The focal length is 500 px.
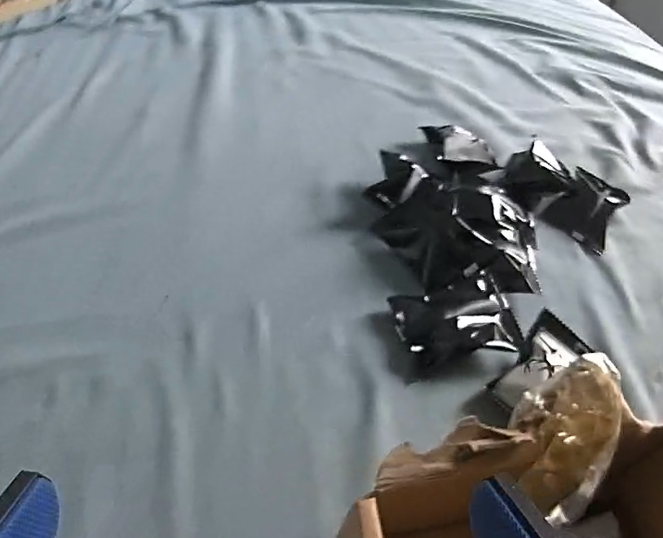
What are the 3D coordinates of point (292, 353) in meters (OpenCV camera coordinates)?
(-0.022, 0.049, 0.289)

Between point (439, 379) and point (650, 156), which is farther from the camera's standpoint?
point (650, 156)

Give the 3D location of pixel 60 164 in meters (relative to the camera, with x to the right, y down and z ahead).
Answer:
(-0.245, -0.104, 0.411)

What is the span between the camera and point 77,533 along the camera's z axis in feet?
0.688

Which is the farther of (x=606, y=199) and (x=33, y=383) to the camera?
(x=606, y=199)

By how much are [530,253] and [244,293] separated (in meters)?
0.201

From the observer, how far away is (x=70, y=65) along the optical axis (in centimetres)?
56.1

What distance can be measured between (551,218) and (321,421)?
24.8cm

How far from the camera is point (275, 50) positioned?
55.3cm

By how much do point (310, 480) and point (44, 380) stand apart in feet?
0.571

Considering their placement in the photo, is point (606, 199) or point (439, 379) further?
point (606, 199)

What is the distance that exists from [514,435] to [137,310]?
0.237m

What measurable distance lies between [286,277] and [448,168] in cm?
16.5

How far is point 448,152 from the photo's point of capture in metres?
0.391

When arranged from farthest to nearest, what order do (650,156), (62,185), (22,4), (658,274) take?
(22,4)
(650,156)
(62,185)
(658,274)

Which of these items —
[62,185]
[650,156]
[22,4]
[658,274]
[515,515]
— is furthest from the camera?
[22,4]

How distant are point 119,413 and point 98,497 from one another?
0.167ft

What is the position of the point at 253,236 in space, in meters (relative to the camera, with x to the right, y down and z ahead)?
(-0.054, -0.023, 0.350)

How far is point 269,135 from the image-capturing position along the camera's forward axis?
1.416 feet

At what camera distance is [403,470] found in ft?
0.556

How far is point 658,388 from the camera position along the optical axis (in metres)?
0.281

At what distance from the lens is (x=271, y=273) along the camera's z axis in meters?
0.328

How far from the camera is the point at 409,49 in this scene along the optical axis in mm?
562
